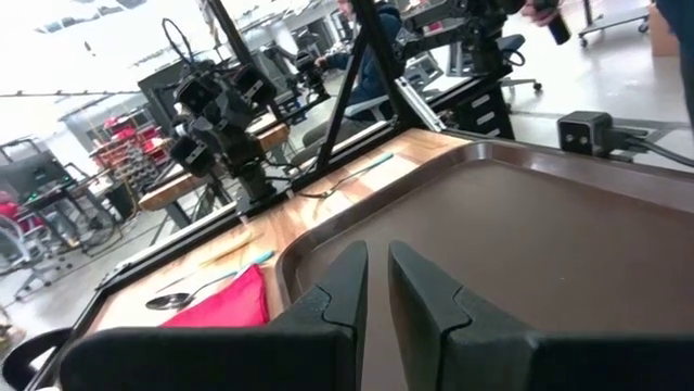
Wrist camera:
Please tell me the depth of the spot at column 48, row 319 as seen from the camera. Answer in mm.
3239

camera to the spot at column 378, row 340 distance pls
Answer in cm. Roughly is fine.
30

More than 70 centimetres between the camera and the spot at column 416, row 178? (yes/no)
No.

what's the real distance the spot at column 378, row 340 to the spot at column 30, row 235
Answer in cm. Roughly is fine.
604

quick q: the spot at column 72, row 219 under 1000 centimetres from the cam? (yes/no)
Yes.

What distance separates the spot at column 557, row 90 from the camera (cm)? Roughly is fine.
260

